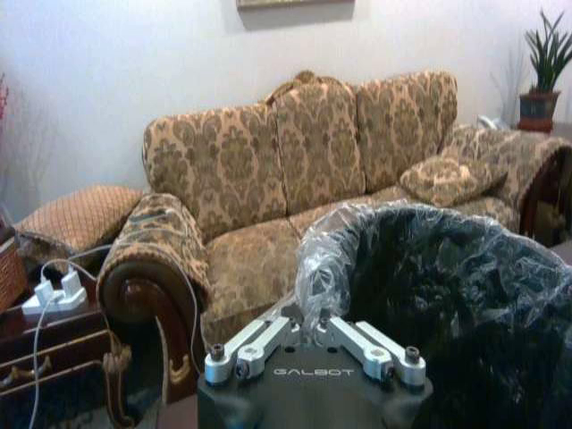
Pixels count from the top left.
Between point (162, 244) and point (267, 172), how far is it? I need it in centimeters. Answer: 74.3 cm
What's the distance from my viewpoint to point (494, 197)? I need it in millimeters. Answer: 1569 mm
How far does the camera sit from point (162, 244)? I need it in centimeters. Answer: 113.7 cm
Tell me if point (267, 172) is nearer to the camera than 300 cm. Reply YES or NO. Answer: YES
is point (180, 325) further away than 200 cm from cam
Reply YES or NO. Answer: NO
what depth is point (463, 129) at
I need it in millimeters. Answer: 1902 mm
